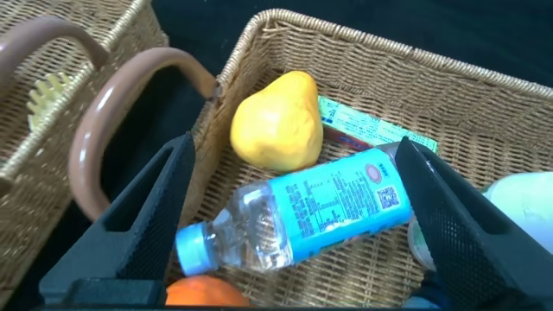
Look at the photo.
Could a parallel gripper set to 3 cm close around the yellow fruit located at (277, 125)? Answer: No
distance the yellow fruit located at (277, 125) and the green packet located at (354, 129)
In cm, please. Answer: Approximately 9 cm
